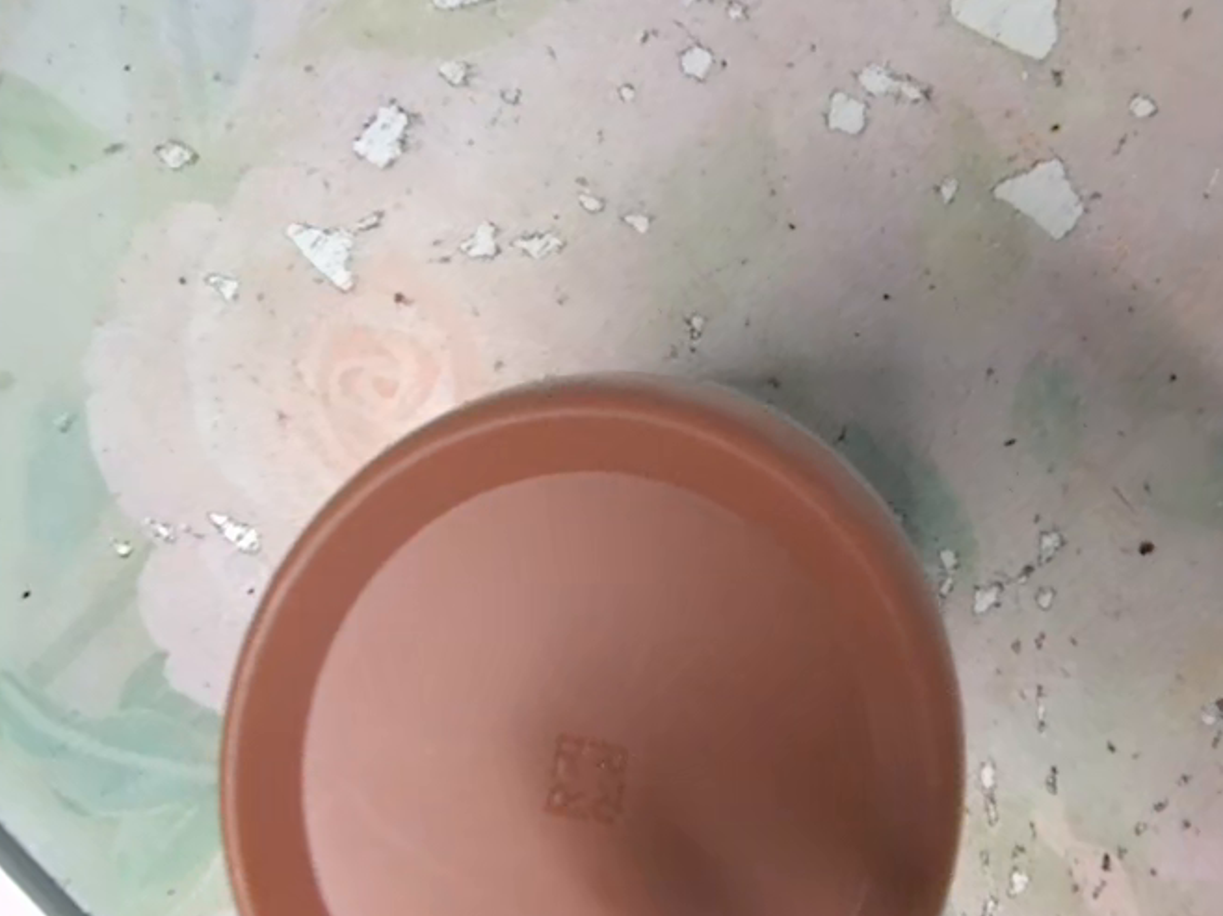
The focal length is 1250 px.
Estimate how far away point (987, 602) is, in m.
0.25
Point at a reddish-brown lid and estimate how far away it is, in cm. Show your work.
Pixel: (595, 697)
Endpoints: (222, 780), (959, 780)
Span in the image = 959 − 222 = 737 px
Actual span ≈ 7.8 cm
Distance from the camera = focal length × actual span ÷ span in the image = 1250 × 7.8 ÷ 737 = 13.2 cm
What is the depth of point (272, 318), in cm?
24.9
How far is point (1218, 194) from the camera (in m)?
0.25
